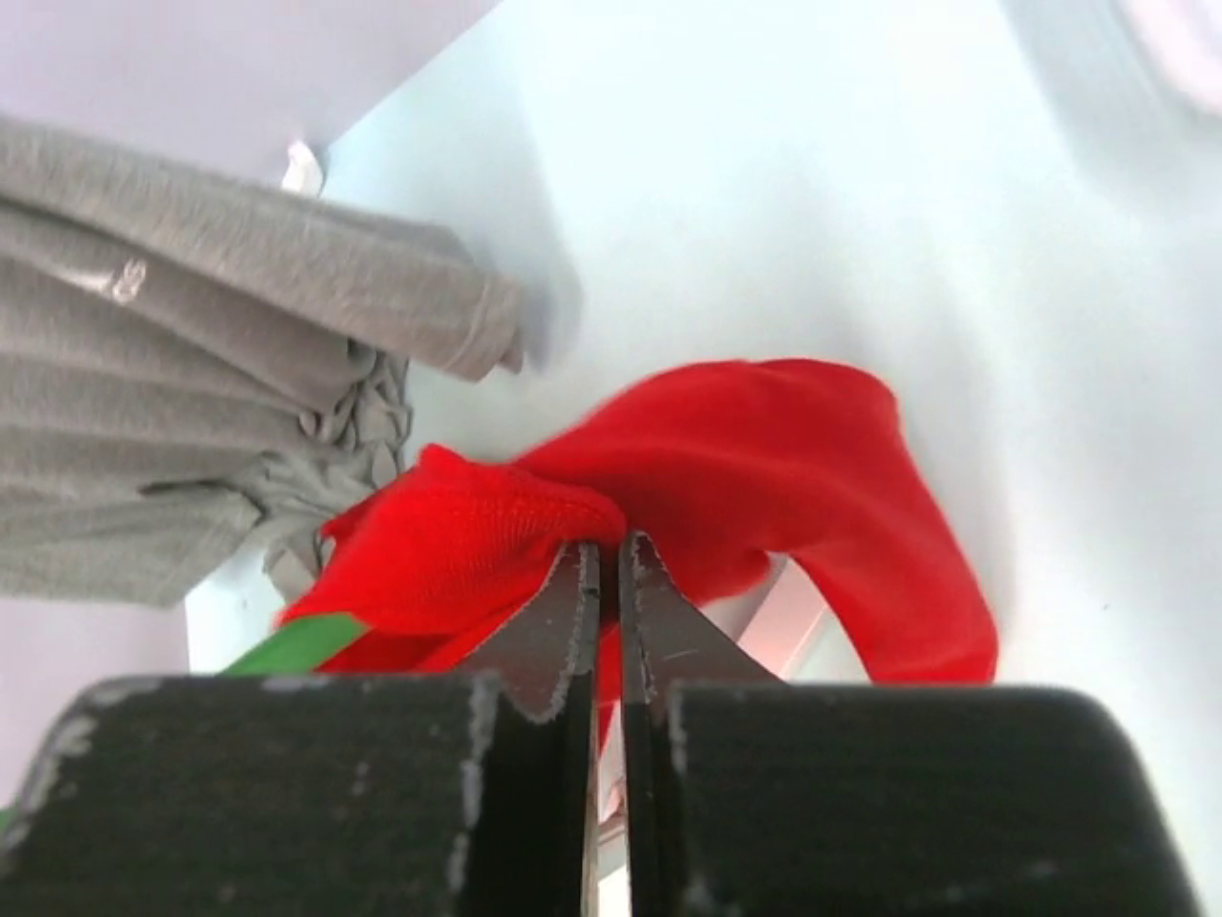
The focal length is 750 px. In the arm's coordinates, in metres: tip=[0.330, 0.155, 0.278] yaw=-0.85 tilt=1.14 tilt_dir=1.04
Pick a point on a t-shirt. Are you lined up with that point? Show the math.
T-shirt: pixel (480, 537)
Going straight down, the gripper lands at: (676, 551)
Error right in the image ~ -0.014 m
Error up in the image ~ 0.002 m
Image right, in the arm's axes = (cos(yaw), sin(yaw)) = (cos(-0.85), sin(-0.85)) = (0.660, -0.751)
Image up, in the arm's axes = (-sin(yaw), cos(yaw)) = (0.751, 0.660)
Move = error right * image right + error up * image up = -0.014 * (0.660, -0.751) + 0.002 * (0.751, 0.660) = (-0.008, 0.012) m
Goal = tip + move = (0.330, 0.155) + (-0.008, 0.012) = (0.322, 0.167) m
Distance to move = sqrt((-0.008)**2 + 0.012**2) = 0.014 m
Lined up (within 0.02 m)? 0.014 < 0.02, so yes
